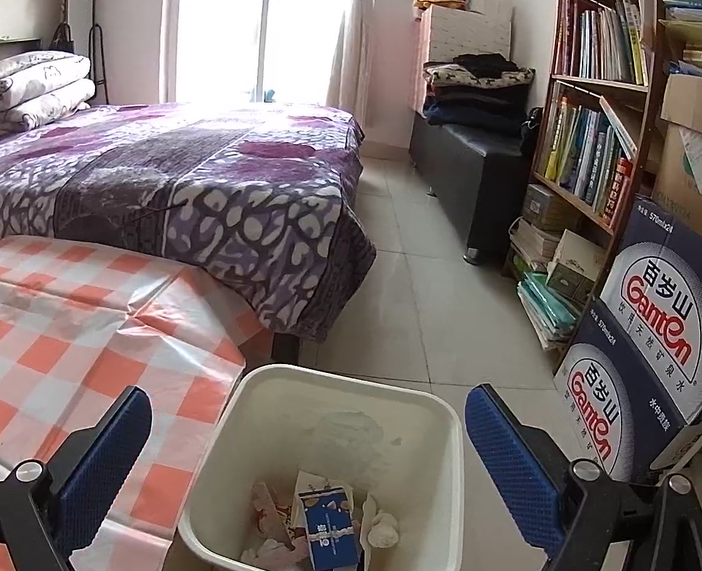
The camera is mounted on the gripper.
Which of these is closer to the viewer: the white plastic bin located at x=424, y=420 or the purple blanket located at x=160, y=175?
The white plastic bin.
Tell me: the bookshelf located at x=598, y=85 or the blue carton located at x=327, y=530, which is nearer the camera?
The blue carton.
Checking: how far is the spot at pixel x=92, y=55 from my camera right now?
2006 millimetres.
Checking: how far is the spot at pixel x=120, y=378 from my camera right now?
340 millimetres.
Which lies at the greater depth: the spot at pixel x=441, y=60 or the spot at pixel x=158, y=530?
The spot at pixel x=441, y=60.
